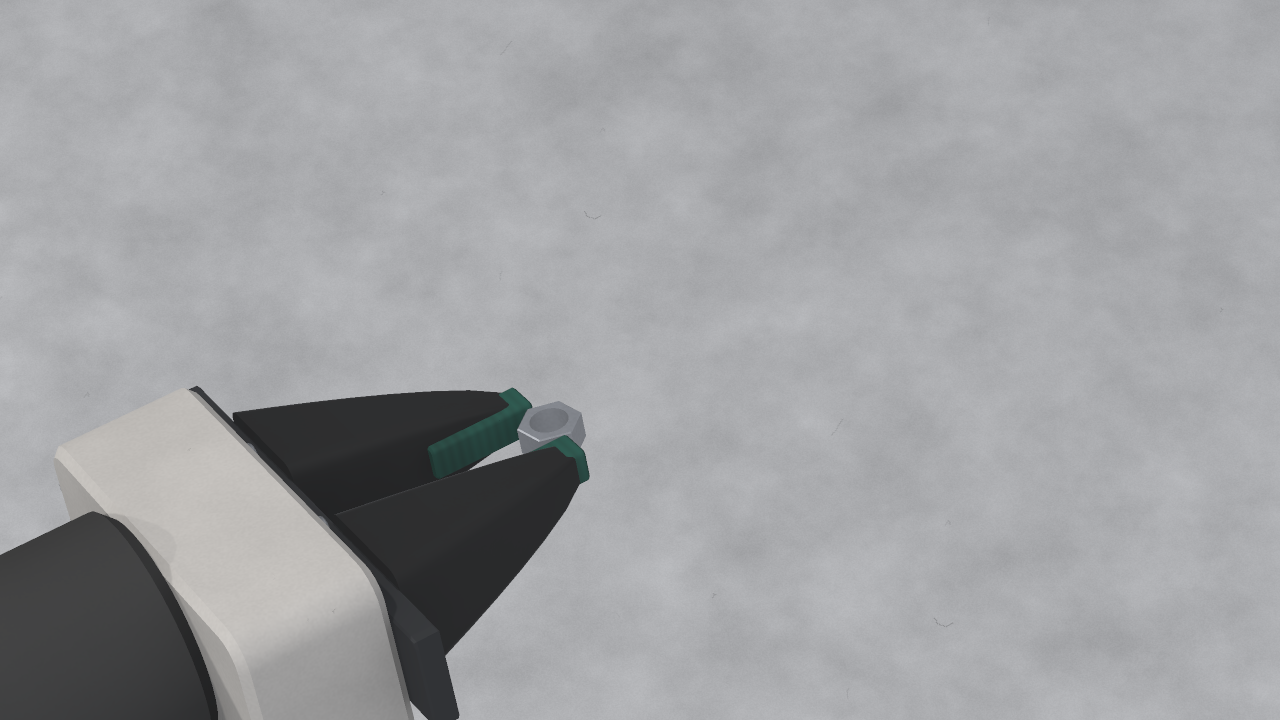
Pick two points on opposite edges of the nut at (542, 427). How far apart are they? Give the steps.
Actual span: about 1.5 cm
Edges: (517, 430), (582, 423)
Span in the image = sqrt((582 - 517)^2 + (430 - 423)^2) = 65 px
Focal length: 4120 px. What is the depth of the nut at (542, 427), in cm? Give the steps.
Distance = focal length * actual span / span in the image = 4120 * 1.5 / 65 = 95.1 cm
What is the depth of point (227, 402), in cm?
216.1
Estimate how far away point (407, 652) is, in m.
0.853
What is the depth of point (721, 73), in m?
2.293
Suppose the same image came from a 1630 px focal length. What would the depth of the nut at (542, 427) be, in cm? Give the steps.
Distance = focal length * actual span / span in the image = 1630 * 1.5 / 65 = 37.6 cm
